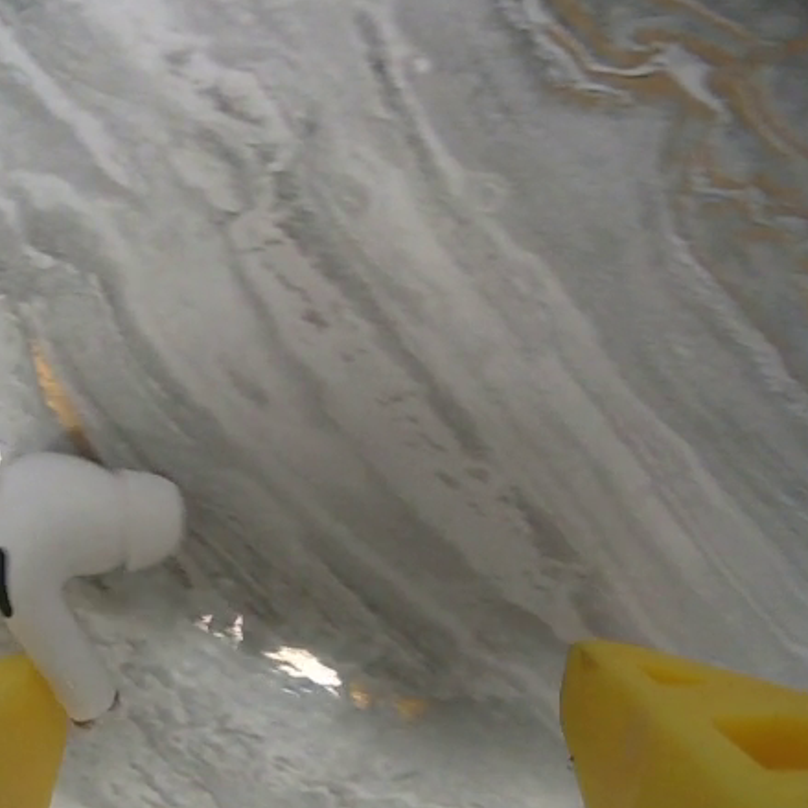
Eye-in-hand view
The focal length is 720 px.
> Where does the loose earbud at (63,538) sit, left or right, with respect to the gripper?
left
